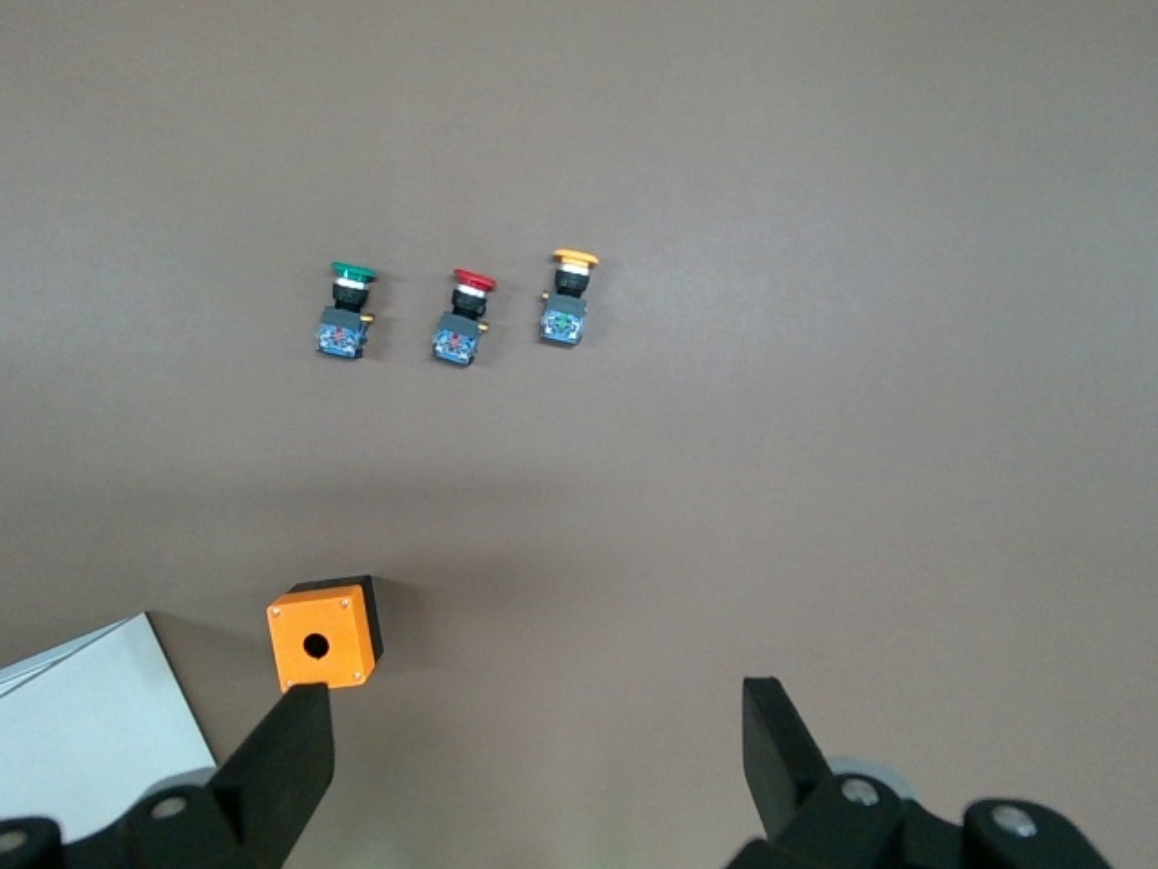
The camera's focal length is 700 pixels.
Is the orange box's width under 200 mm? (yes/no)
yes

